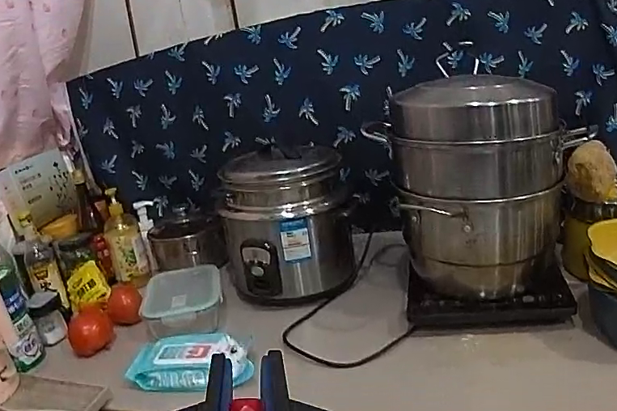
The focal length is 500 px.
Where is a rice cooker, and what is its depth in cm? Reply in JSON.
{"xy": [283, 208], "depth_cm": 86.0}
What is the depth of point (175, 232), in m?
1.135
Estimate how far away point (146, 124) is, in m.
1.207
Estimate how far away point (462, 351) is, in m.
0.691
